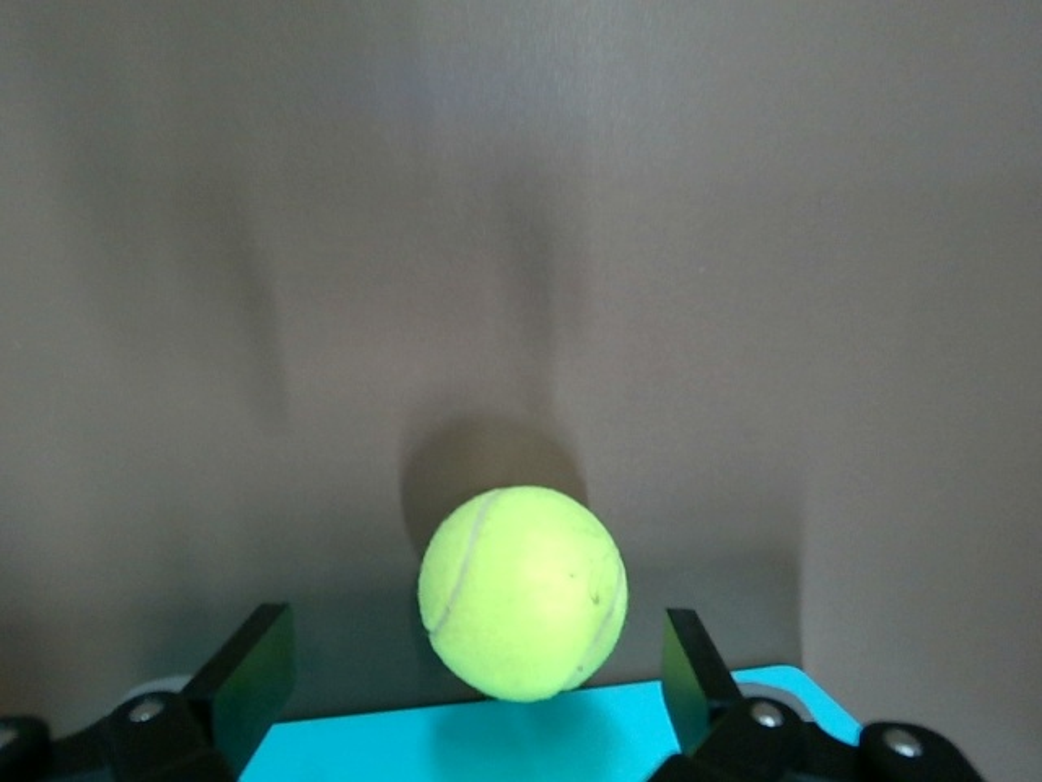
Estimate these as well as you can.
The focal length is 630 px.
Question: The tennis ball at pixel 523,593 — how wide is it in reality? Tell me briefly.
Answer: I'd say 2.6 in.

